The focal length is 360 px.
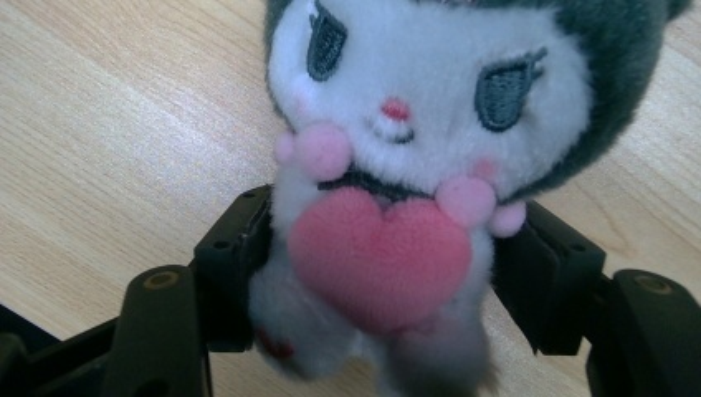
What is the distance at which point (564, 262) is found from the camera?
0.065 meters

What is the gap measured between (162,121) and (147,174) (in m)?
0.017

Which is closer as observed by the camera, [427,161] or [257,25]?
[427,161]

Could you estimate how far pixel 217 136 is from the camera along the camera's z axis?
0.108 meters

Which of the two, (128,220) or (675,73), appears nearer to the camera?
(675,73)

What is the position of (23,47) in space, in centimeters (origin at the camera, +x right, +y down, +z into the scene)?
(-9.8, -4.5, 10.8)

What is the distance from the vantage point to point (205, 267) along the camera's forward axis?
67 millimetres

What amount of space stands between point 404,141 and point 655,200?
8.9 centimetres

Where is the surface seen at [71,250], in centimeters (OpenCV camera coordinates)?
(-9.3, 1.8, 11.9)

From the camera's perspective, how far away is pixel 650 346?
0.050 m

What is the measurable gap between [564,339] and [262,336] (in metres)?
0.058

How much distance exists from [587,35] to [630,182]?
0.230ft

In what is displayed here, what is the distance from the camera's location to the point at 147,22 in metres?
0.103

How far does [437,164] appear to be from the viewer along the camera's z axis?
0.060 metres

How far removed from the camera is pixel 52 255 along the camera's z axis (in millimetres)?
120

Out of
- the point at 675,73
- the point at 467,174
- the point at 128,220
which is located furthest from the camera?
the point at 128,220

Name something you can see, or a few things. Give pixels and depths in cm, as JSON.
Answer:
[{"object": "small plush doll", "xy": [414, 124], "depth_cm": 5.9}]

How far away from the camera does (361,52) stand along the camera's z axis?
5.7 cm
